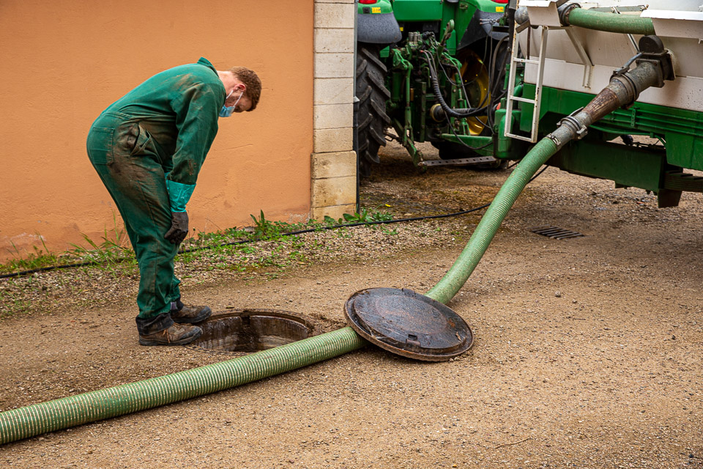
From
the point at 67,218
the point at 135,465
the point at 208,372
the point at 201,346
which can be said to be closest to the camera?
the point at 135,465

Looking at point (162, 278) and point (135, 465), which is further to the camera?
point (162, 278)

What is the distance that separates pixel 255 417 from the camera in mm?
3285

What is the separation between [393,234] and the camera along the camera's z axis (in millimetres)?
6363

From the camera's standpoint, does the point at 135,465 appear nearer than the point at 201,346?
Yes

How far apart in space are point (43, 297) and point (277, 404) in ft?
7.21

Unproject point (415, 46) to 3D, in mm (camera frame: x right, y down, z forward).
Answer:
(734, -2153, 8211)

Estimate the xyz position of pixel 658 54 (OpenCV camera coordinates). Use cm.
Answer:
(203, -119, 475)

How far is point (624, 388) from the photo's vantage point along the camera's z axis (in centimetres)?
361

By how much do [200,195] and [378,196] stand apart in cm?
244

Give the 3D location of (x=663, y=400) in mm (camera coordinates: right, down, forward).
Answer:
(1525, 810, 3498)

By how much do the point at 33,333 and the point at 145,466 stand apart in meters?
1.74

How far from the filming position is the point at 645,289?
512cm

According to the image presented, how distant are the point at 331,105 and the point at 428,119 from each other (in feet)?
7.82

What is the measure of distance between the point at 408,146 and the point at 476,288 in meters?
3.43

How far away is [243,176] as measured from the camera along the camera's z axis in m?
6.05

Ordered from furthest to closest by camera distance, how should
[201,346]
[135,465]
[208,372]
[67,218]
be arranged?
1. [67,218]
2. [201,346]
3. [208,372]
4. [135,465]

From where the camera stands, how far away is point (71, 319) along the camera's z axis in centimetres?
445

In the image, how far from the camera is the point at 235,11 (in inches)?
227

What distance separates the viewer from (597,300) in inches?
192

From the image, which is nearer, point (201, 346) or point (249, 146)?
point (201, 346)

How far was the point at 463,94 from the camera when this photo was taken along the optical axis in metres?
8.53

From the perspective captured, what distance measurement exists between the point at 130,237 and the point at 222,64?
2.27 m
